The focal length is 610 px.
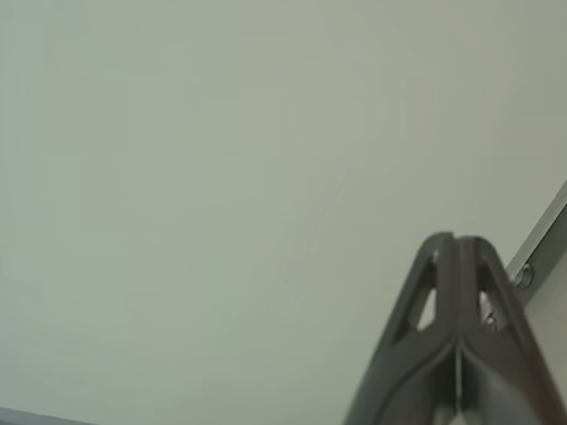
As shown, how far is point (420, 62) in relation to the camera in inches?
24.37

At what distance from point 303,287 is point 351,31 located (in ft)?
1.076

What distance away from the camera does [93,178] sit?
69.6 cm

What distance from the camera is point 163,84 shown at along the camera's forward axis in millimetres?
641

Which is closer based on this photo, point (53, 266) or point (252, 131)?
point (252, 131)

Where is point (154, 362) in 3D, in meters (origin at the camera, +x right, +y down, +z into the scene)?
(-0.157, 0.193, 0.838)

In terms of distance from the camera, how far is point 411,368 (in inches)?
2.95

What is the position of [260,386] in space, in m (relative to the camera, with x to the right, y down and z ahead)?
(-0.027, 0.239, 0.864)

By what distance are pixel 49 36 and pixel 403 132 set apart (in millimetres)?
353

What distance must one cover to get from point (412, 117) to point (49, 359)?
1.760 ft

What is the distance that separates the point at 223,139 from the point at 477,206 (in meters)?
0.304

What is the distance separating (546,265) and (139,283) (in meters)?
0.532

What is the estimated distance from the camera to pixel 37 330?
2.642ft

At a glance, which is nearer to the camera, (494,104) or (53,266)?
(494,104)

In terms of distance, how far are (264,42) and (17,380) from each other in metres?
0.536

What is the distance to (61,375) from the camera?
84.6cm

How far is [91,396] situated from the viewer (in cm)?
86.7

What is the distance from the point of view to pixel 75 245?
742mm

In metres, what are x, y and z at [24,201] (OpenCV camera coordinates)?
(-0.262, -0.012, 0.710)

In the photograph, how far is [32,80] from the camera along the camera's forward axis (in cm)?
64.1
